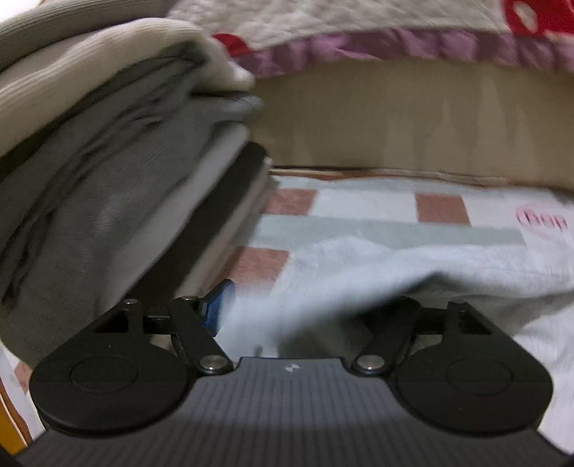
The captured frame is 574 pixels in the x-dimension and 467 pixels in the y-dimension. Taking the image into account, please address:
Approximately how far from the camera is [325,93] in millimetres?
353

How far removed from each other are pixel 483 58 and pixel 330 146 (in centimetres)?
27.2

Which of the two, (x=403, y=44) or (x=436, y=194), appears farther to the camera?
(x=436, y=194)

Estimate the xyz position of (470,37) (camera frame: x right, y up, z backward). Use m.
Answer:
(0.225, 0.234, -0.214)

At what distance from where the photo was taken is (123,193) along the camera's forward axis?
0.482 feet

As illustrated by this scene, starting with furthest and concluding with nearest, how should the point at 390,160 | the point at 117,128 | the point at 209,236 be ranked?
the point at 390,160
the point at 209,236
the point at 117,128

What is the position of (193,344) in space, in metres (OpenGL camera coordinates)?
(-0.028, -0.035, -0.069)

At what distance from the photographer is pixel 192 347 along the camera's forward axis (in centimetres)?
6.7

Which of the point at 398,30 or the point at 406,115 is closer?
the point at 398,30

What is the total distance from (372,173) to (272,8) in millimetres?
287

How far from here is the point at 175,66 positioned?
0.179 meters

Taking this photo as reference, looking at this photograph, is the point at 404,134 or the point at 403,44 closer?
the point at 403,44

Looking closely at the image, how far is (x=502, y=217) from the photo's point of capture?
10.11 inches

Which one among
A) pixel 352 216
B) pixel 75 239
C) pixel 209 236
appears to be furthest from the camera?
pixel 352 216

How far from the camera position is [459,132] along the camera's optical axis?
30.8 centimetres

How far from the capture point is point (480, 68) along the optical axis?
24.0cm

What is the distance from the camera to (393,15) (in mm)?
238

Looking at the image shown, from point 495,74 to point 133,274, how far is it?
455 millimetres

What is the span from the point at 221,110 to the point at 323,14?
0.623 ft

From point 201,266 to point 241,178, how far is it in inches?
4.59

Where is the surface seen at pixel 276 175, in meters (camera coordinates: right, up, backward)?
(-0.023, 0.080, -0.430)

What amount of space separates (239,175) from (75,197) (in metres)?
0.199

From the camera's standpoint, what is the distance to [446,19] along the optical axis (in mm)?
214
